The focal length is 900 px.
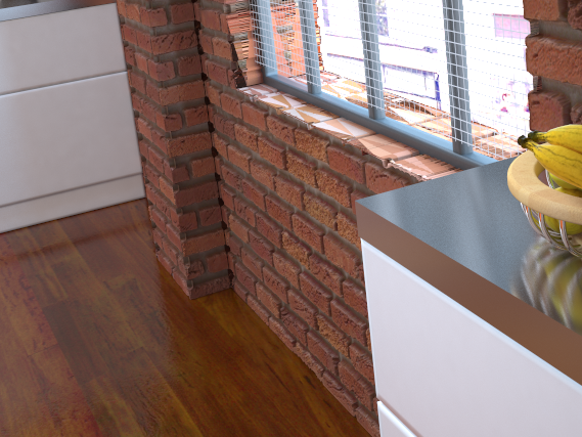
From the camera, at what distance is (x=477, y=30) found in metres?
6.36

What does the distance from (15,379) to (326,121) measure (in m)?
1.17

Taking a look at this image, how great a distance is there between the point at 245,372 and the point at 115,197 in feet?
4.90

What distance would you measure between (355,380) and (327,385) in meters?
0.19

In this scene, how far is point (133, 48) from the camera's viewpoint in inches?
112

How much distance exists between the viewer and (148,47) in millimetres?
2598

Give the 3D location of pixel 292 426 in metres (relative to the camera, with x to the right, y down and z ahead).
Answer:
(0.00, 0.47, 2.18)

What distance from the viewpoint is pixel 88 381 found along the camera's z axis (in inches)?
97.1

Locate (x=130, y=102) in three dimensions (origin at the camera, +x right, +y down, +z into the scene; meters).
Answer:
(-0.65, -0.46, 3.59)

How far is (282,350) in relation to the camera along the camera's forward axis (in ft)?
8.20

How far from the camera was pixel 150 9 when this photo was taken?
2.51 meters

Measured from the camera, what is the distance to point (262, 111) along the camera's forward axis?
2.27 metres

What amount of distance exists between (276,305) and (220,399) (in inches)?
12.7

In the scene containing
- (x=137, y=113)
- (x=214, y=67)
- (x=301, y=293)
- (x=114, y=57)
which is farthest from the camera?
(x=114, y=57)

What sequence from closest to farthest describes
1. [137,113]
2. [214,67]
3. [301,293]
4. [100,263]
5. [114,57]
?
1. [301,293]
2. [214,67]
3. [137,113]
4. [100,263]
5. [114,57]

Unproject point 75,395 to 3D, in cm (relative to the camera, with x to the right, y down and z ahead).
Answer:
(-56, 45, 241)

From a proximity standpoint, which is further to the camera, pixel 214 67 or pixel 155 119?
pixel 155 119

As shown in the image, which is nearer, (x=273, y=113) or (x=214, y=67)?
(x=273, y=113)

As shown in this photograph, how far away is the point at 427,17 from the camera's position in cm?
675

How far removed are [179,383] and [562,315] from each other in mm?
1755

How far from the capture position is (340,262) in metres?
2.03

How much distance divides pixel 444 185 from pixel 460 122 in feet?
1.63
